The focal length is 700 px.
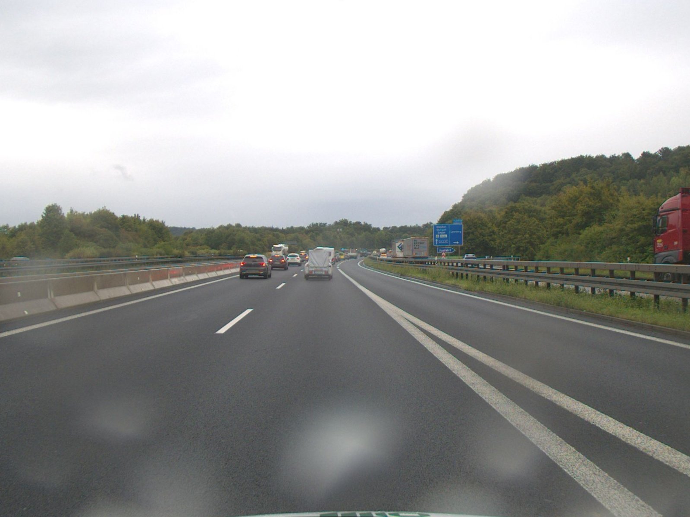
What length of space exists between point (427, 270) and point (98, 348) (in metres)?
41.6

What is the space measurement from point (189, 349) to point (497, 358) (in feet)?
16.0

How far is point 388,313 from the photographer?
1886cm

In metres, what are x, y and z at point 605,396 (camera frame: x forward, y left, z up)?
(7.81, -2.91, -1.47)

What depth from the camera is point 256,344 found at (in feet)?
38.8

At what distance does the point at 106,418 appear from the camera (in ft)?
21.4

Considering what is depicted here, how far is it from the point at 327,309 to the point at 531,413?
41.5ft

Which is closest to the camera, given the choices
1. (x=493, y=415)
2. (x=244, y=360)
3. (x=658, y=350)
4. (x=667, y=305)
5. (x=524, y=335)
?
(x=493, y=415)

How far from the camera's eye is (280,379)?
8.59 m

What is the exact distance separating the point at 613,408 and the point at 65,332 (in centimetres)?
1033

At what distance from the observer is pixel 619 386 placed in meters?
8.46

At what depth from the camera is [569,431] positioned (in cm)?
619

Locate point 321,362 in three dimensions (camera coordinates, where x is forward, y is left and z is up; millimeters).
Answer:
(10070, 346, -1431)

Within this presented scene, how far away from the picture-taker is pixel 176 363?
9635 millimetres

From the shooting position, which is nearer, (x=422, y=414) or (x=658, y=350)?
(x=422, y=414)

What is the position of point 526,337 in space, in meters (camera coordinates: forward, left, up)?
(13.14, -3.41, -1.43)

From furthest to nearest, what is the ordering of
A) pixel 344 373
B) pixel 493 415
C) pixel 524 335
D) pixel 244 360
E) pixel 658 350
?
1. pixel 524 335
2. pixel 658 350
3. pixel 244 360
4. pixel 344 373
5. pixel 493 415

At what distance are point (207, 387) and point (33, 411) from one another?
76.3 inches

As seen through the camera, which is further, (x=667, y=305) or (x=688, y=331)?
(x=667, y=305)

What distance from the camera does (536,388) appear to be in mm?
8220

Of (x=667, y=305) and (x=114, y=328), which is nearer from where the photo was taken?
(x=114, y=328)

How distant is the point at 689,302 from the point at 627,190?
59486mm

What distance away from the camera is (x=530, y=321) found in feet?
54.7
